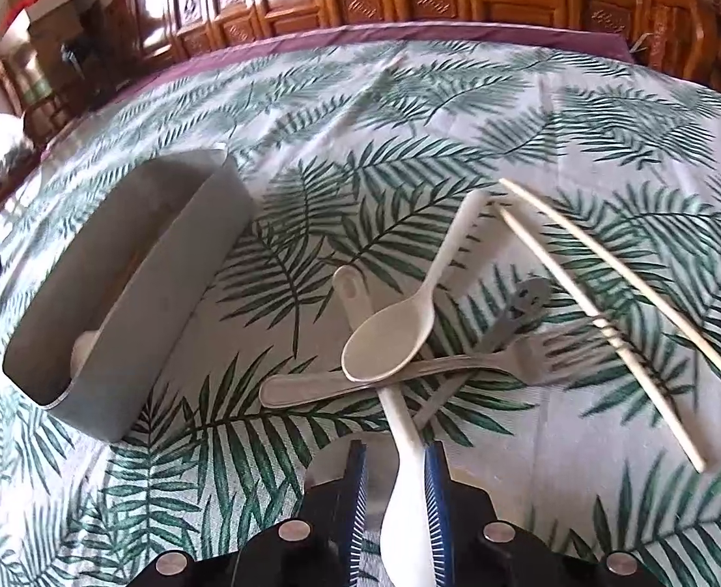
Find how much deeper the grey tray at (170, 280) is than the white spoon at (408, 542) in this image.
3.7 inches
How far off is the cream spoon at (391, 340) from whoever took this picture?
7.2 inches
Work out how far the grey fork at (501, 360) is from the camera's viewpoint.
7.1 inches
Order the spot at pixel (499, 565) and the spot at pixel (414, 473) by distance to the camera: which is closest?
The spot at pixel (499, 565)
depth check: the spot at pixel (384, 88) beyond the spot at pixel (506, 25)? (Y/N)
N
